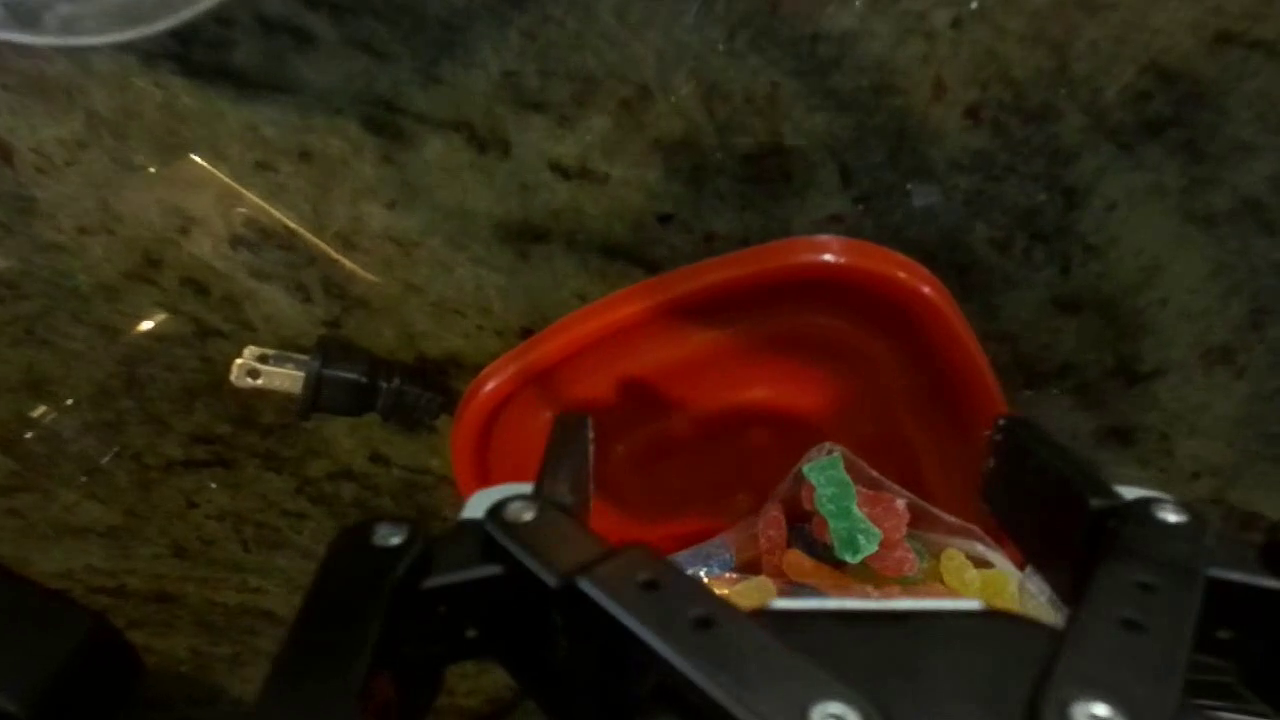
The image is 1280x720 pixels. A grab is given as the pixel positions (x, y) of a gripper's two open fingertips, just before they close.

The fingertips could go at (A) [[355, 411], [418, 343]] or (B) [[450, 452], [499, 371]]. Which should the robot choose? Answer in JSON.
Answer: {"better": "A", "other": "misses"}

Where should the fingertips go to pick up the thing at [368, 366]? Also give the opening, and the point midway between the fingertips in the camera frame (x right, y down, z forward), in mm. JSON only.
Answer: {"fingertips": [[262, 251], [405, 456]], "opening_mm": 73, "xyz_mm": [-87, 0, 209]}

